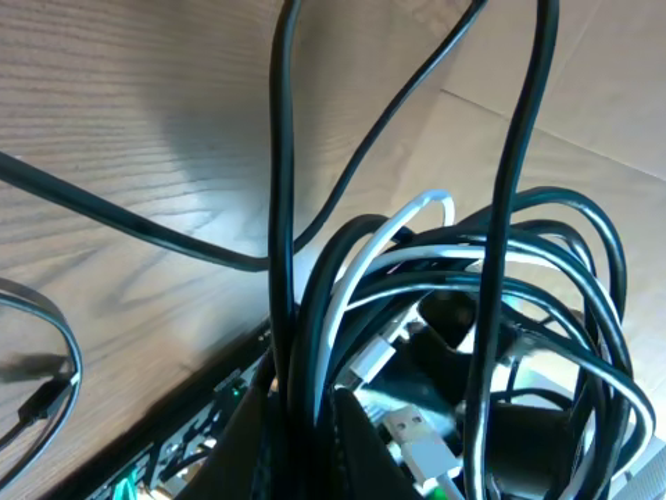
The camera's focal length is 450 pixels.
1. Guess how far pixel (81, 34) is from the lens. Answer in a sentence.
Pixel (81, 34) lies at roughly 16 cm from the camera.
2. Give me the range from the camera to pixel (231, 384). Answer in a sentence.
The distance between the lens and pixel (231, 384) is 45 cm.
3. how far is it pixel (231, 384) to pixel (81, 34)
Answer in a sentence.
The actual distance between pixel (231, 384) and pixel (81, 34) is close to 36 cm.
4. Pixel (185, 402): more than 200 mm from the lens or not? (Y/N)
Y
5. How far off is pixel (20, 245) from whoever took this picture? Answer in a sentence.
Pixel (20, 245) is at a depth of 18 cm.
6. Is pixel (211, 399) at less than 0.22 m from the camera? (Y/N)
N
